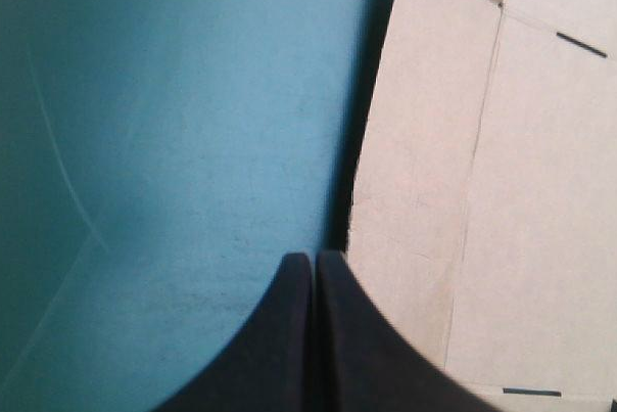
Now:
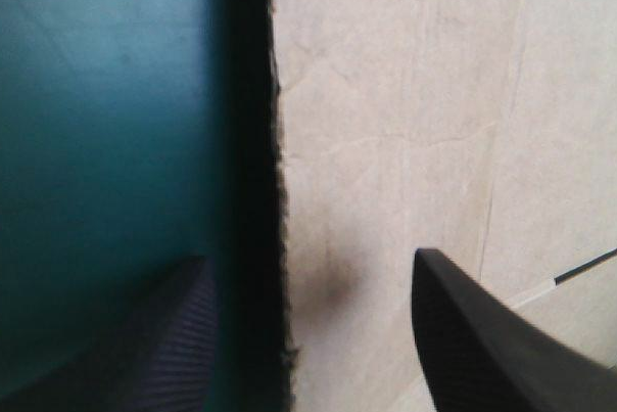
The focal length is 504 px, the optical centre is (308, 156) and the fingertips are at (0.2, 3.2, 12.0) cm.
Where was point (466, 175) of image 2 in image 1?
[432, 278]
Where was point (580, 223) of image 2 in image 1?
[520, 355]
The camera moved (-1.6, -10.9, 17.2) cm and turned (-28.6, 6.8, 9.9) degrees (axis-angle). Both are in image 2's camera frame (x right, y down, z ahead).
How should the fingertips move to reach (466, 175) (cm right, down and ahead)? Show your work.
In image 1: (432, 278)
Lens distortion: small
Without the rotation = (432, 278) rotated by (28.6, -6.8, -9.9) degrees = (367, 4)
Disparity in y = 4 - 175 = -171 px
Pixels from centre = 4 - 156 = -152 px
Depth = (focal length * move down - pixels from centre * move ahead) / disparity = (504 * (-10.9) - (-152) * 17.2) / (-171) = (-5493.6 - (-2614.4)) / (-171) = -2879.2 / (-171) = 16.8 cm
Right of the camera = (x - centre x) * depth / focal length = (466 - 308) * 16.8 / 504 = 5.3 cm
Down from the camera = (y - centre y) * depth / focal length = (175 - 156) * 16.8 / 504 = 0.6 cm
From the fingertips = (right, down, depth) - fingertips = (5.3, 0.6, 16.8) - (0.2, 3.2, 12.0) = (5.1, -2.6, 4.8) cm
If I closed now, would that point be between the fingertips? no
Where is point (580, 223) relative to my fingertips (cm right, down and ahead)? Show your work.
In image 1: (520, 355)
Lens distortion: small
Without the rotation = (520, 355) rotated by (28.6, -6.8, -9.9) degrees = (451, 61)
Disparity in y = 61 - 223 = -162 px
Pixels from centre = 61 - 156 = -95 px
Depth = (focal length * move down - pixels from centre * move ahead) / disparity = (504 * (-10.9) - (-95) * 17.2) / (-162) = (-5493.6 - (-1634)) / (-162) = -3859.6 / (-162) = 23.8 cm
Right of the camera ≈ 12.7 cm
Down from the camera ≈ 3.1 cm
From the fingertips = (right, down, depth) - fingertips = (12.7, 3.1, 23.8) - (0.2, 3.2, 12.0) = (12.5, -0.1, 11.8) cm
If I closed now, would that point be between the fingertips? no
